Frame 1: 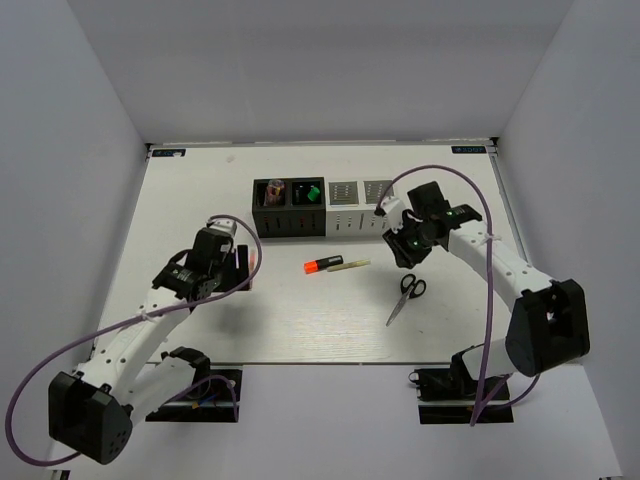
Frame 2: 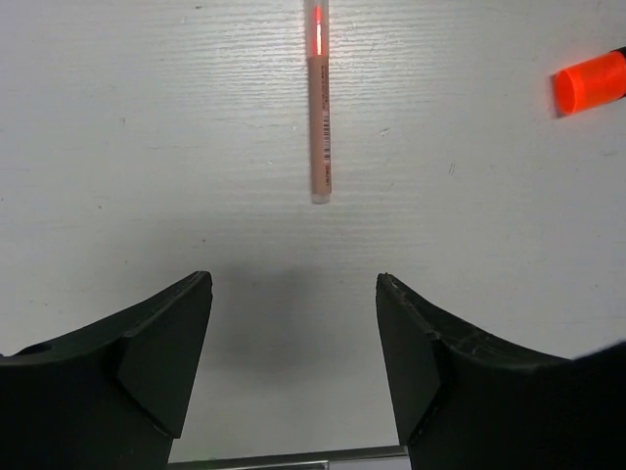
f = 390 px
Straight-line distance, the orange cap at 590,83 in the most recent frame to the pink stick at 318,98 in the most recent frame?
~6.1 inches

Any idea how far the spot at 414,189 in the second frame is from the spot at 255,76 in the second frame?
~4.5 inches

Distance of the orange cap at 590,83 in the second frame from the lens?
~8.5 inches

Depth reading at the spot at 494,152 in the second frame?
~9.3 inches

